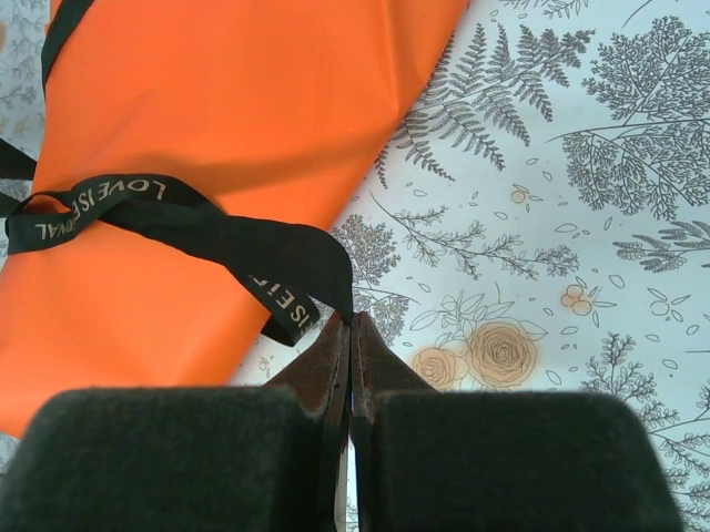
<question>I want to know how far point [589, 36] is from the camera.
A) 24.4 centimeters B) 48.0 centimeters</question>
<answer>A) 24.4 centimeters</answer>
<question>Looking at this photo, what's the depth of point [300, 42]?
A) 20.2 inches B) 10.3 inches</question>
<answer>B) 10.3 inches</answer>
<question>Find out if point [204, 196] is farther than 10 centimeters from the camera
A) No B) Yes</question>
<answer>B) Yes</answer>
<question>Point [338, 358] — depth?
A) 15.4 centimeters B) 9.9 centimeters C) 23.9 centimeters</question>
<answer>B) 9.9 centimeters</answer>
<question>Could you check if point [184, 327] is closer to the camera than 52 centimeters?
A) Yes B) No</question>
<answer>A) Yes</answer>
